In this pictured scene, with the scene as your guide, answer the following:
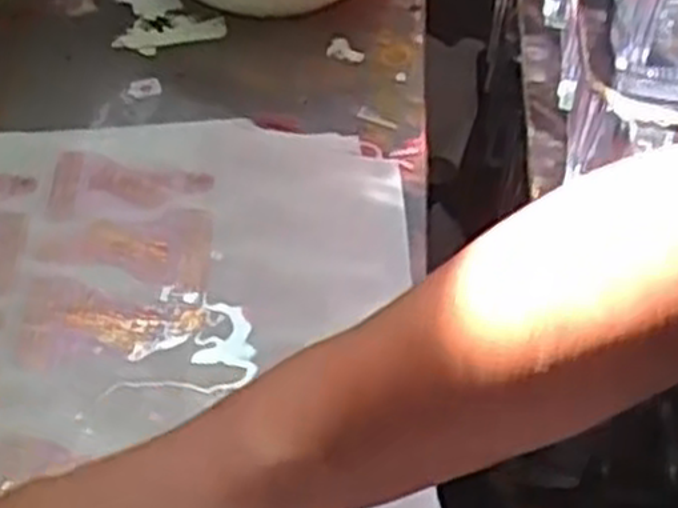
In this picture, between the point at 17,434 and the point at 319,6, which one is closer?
the point at 17,434

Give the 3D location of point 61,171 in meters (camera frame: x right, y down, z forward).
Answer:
(-0.165, -0.049, 0.595)

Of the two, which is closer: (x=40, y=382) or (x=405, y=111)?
(x=40, y=382)

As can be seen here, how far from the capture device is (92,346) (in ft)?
1.700

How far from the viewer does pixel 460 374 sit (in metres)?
0.304

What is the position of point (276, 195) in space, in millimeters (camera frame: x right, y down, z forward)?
(-36, -34, 588)

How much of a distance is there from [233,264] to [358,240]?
71mm

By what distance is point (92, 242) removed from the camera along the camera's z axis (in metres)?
0.559

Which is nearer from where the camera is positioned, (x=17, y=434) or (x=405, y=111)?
(x=17, y=434)

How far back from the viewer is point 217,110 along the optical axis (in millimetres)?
658

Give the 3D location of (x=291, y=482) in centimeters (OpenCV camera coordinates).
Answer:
(-1.2, 5.7, 25.6)

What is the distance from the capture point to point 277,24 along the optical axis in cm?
71.6

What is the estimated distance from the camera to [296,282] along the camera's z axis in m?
0.552

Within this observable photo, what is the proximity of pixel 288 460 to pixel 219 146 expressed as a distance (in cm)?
38.0

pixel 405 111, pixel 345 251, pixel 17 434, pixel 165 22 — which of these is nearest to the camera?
pixel 17 434

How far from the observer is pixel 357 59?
685 mm

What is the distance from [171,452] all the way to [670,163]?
0.723 ft

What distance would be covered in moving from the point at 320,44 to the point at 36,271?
0.853ft

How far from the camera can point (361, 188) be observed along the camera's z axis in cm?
59.2

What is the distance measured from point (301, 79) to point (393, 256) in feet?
0.533

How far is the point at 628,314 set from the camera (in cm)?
33.1

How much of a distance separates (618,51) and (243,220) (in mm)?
216

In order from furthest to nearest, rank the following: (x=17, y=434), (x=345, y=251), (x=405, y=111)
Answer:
(x=405, y=111) → (x=345, y=251) → (x=17, y=434)
